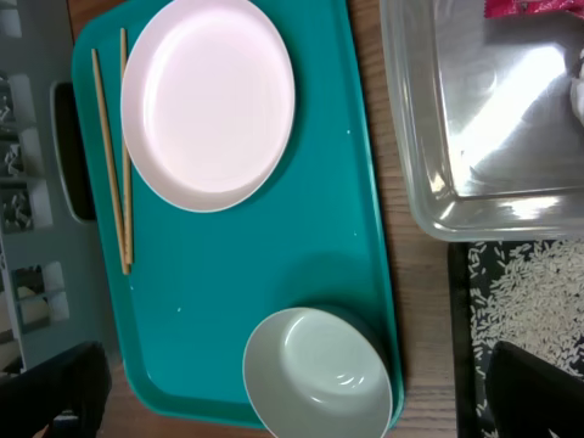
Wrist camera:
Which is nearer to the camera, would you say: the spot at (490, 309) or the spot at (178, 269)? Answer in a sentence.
It's the spot at (490, 309).

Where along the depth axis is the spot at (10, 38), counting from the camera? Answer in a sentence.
It's 37.5 centimetres away.

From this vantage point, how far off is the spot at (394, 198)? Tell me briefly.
29.6 centimetres from the camera.

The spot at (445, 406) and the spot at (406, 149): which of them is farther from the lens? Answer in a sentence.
The spot at (445, 406) is more distant.

